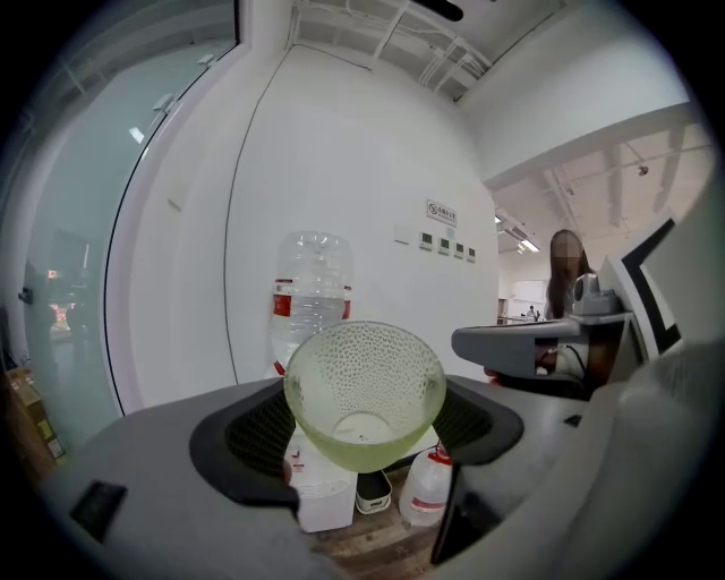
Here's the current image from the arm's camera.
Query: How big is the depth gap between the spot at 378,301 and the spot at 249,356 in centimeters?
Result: roughly 20.5cm
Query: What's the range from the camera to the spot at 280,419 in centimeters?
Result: roughly 7.3cm
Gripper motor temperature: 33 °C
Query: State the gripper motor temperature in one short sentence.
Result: The gripper motor temperature is 33 °C.
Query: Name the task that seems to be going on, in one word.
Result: Grasping
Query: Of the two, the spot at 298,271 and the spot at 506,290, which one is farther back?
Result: the spot at 506,290
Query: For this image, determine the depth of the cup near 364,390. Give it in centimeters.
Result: roughly 10.9cm
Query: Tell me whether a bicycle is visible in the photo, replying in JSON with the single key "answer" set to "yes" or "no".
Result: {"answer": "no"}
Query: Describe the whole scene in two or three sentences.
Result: A gripper holds a translucent, pale green textured cup in front of a white wall in an indoor space. Behind it is a large clear water bottle with red on its label, with another container lower down near the wooden-looking floor. A glass door is on the left, and on the right a person with long dark hair and a blurred face stands near another grey device.
